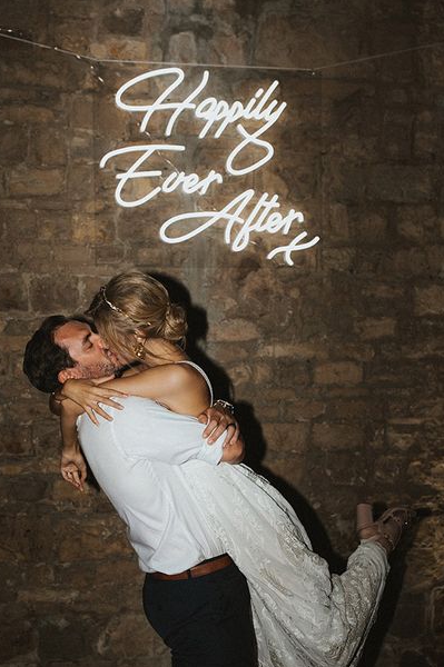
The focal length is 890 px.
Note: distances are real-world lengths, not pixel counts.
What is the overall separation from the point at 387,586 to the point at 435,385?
1031mm

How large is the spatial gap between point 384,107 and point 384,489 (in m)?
1.85

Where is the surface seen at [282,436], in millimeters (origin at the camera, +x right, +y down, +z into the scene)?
(288, 496, 4262)

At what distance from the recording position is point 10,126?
3.98m

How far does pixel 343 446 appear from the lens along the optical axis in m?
4.34

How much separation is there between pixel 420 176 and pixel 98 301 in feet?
6.93

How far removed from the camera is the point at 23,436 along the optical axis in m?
3.95

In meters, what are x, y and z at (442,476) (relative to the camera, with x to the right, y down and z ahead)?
(1.10, 0.72, 4.47)

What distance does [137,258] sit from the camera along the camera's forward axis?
4.09 meters

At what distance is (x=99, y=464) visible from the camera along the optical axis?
278cm

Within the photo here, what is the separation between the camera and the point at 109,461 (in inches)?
108

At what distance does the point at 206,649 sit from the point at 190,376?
0.87 m

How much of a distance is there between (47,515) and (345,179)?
2.12 metres

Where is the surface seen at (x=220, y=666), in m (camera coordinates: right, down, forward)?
(0.00, 1.04, 2.71)

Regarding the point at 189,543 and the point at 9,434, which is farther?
the point at 9,434

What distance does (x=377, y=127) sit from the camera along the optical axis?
4421mm

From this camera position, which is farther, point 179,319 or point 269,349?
point 269,349

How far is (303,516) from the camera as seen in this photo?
4285 millimetres

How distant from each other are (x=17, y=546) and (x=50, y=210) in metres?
1.53

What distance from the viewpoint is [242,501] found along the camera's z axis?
2.86 metres

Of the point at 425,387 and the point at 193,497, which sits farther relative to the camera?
the point at 425,387
